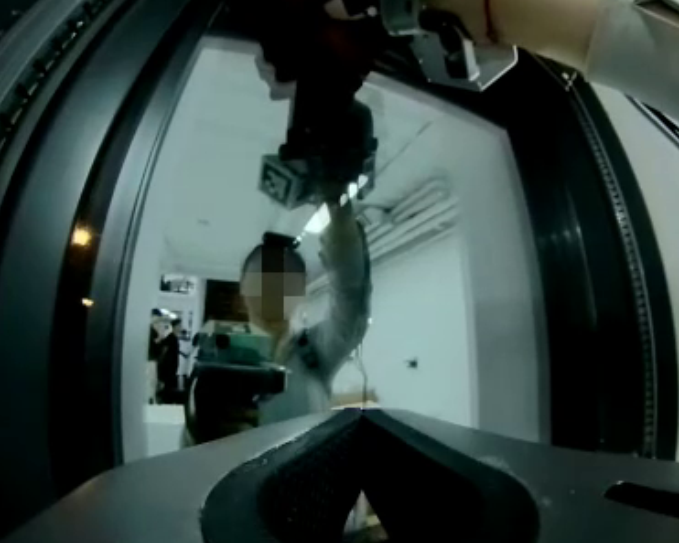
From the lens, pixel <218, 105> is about 169.1 cm away.
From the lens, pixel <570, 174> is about 41.5 cm away.
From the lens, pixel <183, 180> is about 248.2 cm away.
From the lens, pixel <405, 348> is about 318.7 cm away.
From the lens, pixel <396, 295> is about 340.5 cm away.
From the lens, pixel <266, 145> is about 210.7 cm away.
